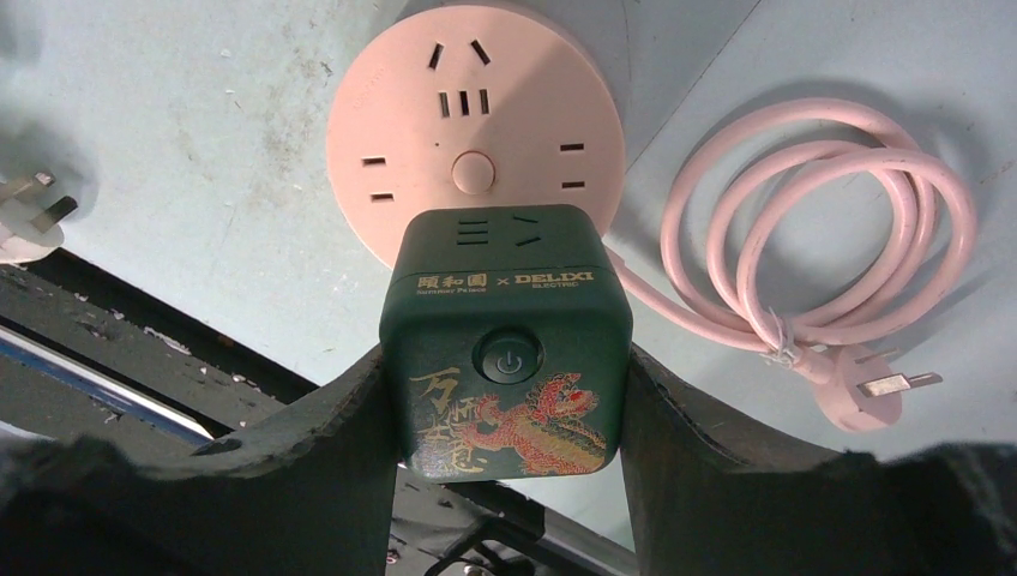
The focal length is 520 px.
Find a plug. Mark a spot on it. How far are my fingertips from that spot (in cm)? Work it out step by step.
Where the fingertips would meet: pixel (510, 351), depth: about 14.9 cm
Plug: pixel (856, 383), depth: about 20.6 cm
Forward = object depth - fingertip depth = 20.6 - 14.9 = 5.7 cm
Right of the fingertips: about 14.0 cm
Down from the fingertips: about 2.0 cm
Total distance = sqrt(forward^2 + right^2 + down^2) = sqrt(5.7^2 + 14.0^2 + 2.0^2) = 15.2 cm
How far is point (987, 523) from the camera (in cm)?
3.4
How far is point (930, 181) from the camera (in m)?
0.176
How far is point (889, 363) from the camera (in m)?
0.233
